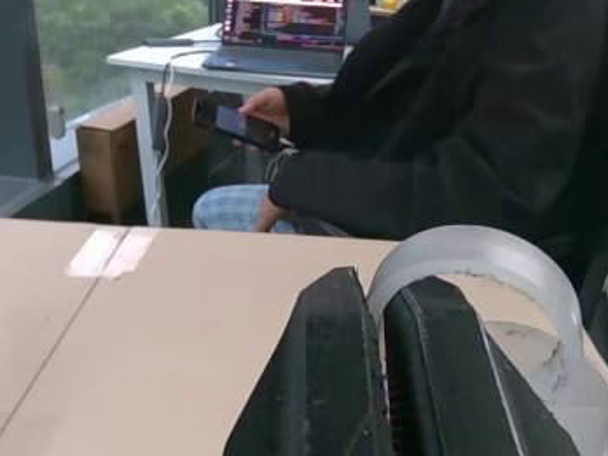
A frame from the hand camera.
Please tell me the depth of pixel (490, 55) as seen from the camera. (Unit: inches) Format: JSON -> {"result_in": 31.3}
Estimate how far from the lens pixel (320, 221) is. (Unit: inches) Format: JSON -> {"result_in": 34.0}
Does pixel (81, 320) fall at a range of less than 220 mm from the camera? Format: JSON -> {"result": false}
